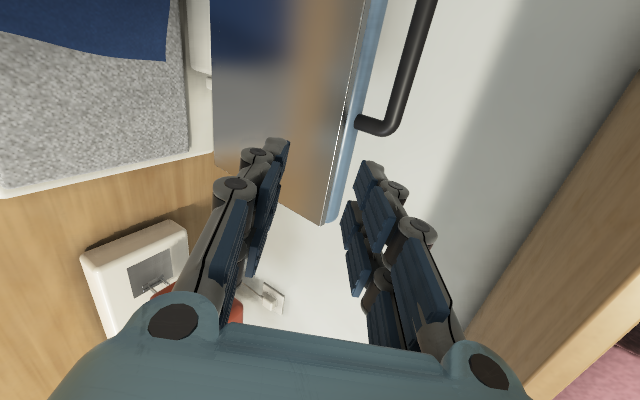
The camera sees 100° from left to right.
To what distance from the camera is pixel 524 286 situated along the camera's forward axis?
333 mm

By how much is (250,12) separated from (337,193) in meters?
0.242

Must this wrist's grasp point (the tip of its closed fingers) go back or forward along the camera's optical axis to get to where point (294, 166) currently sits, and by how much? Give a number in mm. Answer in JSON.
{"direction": "forward", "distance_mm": 203}

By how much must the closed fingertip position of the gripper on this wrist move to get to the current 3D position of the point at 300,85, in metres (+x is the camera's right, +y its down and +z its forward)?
(-0.020, -0.132, 0.159)

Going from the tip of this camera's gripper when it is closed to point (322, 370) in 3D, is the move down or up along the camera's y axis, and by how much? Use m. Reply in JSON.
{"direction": "down", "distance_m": 0.028}

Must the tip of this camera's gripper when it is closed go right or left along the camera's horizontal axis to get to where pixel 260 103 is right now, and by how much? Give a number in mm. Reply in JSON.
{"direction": "left", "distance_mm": 77}

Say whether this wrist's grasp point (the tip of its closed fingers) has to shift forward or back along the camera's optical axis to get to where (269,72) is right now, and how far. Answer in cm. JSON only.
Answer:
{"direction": "forward", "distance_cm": 18.1}

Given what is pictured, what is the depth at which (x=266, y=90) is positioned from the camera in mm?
342

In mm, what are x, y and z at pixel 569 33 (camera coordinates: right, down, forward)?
(295, -197, 316)

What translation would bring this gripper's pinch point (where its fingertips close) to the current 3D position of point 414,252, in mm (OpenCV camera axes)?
(33, 17, -60)

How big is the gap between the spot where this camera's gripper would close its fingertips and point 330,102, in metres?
0.178

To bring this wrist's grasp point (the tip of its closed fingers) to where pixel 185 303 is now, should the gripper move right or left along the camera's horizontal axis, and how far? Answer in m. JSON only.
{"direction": "left", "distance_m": 0.024}

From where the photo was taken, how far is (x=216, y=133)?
43.7 centimetres

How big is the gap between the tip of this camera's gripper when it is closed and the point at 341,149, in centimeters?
18.0

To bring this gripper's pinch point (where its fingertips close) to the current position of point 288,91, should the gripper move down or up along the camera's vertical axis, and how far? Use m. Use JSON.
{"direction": "up", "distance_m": 0.131}

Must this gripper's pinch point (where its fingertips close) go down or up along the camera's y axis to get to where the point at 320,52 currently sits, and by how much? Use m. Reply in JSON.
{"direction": "up", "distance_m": 0.155}

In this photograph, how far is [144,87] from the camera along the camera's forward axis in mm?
394

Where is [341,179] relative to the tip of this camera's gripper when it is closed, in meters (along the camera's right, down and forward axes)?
(0.029, -0.027, 0.189)

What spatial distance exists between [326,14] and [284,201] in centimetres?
22.8

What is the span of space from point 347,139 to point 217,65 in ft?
0.756
